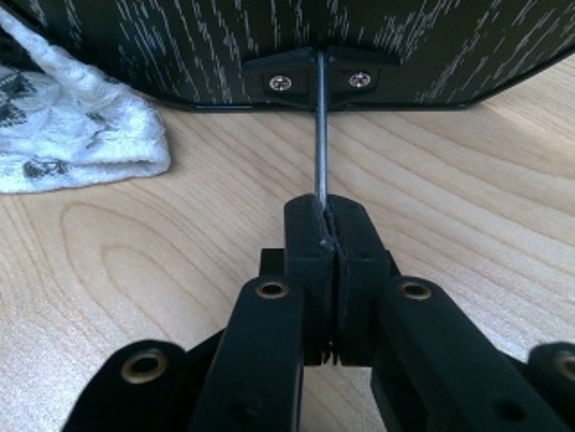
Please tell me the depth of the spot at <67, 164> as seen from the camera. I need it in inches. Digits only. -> 4.9
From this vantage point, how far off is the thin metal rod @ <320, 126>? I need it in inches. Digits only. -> 4.0
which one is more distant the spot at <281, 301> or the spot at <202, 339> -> spot at <202, 339>
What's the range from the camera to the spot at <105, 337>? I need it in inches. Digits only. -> 4.0
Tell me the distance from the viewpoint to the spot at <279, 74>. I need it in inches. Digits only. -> 3.9
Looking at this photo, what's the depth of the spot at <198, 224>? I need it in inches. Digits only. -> 4.6
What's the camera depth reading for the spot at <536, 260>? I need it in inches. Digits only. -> 4.4
